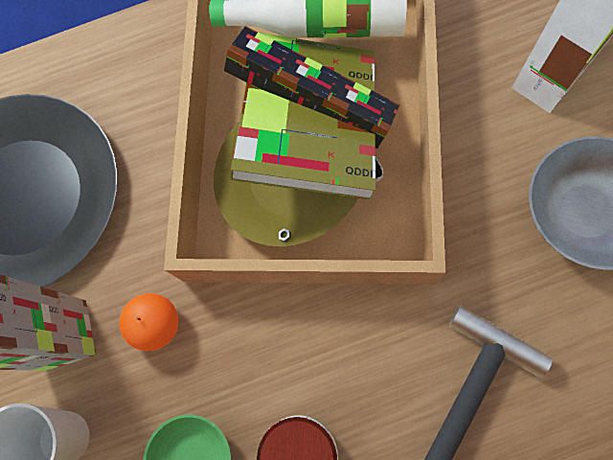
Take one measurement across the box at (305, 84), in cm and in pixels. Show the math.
Physical size ≈ 19.5 cm
Opposite edges: (230, 46), (390, 127)
Size in the image = sqrt((390 - 230)^2 + (127 - 46)^2) = 179 px
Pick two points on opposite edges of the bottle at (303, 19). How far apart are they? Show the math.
Physical size ≈ 23.0 cm
Opposite edges: (211, 19), (405, 19)
Size in the image = 405 - 211 = 194 px
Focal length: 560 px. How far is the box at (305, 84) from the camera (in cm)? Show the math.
Distance = focal length * physical size / size in the image = 560 * 19.5 / 179 = 61.0 cm
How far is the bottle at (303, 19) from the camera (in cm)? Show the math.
Distance = focal length * physical size / size in the image = 560 * 23.0 / 194 = 66.4 cm
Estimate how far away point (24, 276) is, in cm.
68.1
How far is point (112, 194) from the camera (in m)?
0.690
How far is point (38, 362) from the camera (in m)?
0.603
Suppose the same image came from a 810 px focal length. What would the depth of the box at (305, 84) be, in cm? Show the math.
Distance = focal length * physical size / size in the image = 810 * 19.5 / 179 = 88.2 cm
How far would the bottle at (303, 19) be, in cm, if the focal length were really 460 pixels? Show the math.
Distance = focal length * physical size / size in the image = 460 * 23.0 / 194 = 54.5 cm
